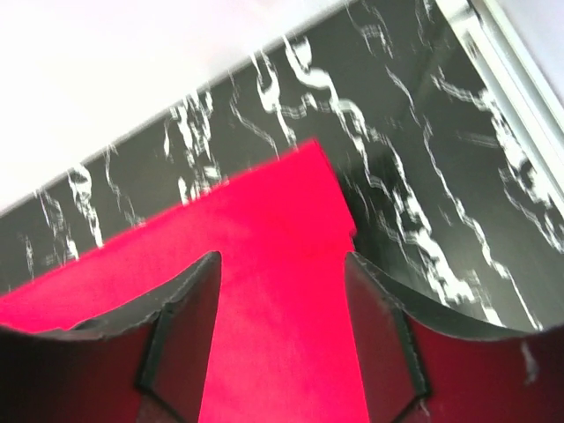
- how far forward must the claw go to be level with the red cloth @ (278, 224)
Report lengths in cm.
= 11.0
